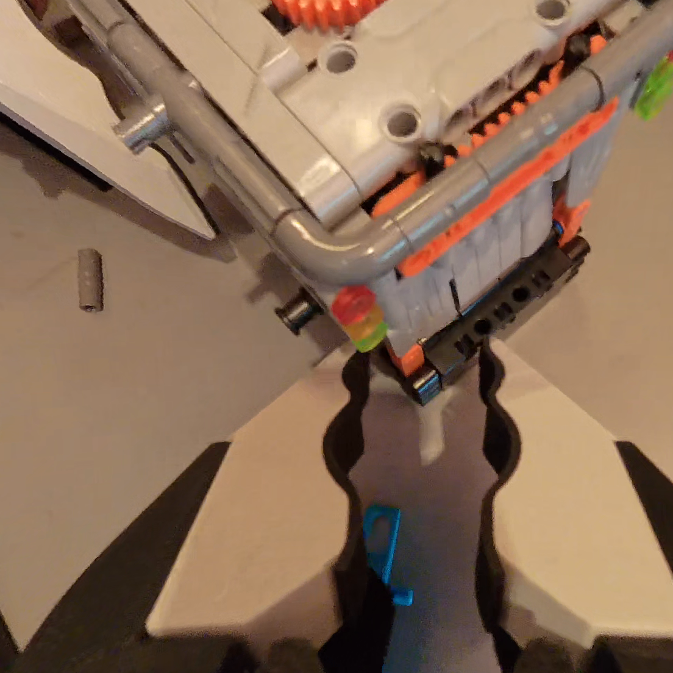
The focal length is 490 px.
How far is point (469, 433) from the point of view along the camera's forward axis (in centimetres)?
16.3

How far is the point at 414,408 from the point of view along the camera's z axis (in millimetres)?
170

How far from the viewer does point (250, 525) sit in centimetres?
7.7

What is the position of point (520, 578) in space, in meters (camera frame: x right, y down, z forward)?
(0.026, 0.034, 0.062)

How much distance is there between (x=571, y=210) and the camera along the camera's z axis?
0.401ft

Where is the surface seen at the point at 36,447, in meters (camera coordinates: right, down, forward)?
(-0.106, 0.043, 0.199)

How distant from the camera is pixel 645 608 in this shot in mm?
55

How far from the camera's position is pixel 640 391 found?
152 millimetres

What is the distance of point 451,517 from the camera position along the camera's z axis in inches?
6.11

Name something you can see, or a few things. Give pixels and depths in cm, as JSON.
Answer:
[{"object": "model", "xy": [376, 56], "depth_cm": 8.6}, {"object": "black holed beam", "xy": [497, 309], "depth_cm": 14.6}]

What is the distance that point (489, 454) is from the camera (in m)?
0.105
